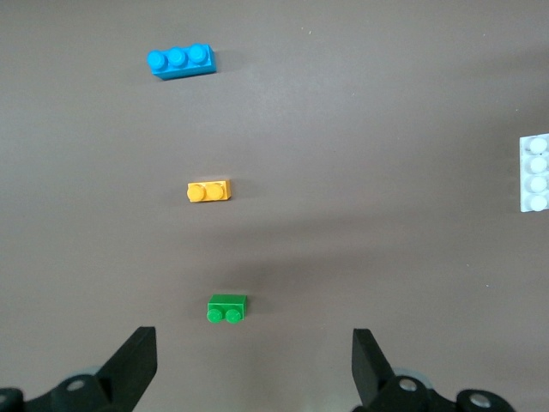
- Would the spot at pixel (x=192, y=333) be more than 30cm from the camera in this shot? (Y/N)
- Y
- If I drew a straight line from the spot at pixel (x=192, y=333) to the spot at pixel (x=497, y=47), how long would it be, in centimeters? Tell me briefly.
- From the spot at pixel (x=192, y=333) to the spot at pixel (x=497, y=47) it is 72cm.
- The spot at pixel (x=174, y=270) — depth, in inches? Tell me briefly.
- The camera sees the spot at pixel (x=174, y=270) at a depth of 24in.
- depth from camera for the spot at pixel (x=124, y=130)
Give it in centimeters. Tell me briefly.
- The spot at pixel (x=124, y=130) appears at a camera distance of 56cm.
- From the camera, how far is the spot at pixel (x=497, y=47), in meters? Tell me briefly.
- The distance between the lens and the spot at pixel (x=497, y=47) is 0.52m.
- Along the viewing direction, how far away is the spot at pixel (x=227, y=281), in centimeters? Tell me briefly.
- The spot at pixel (x=227, y=281) is at a depth of 61cm.
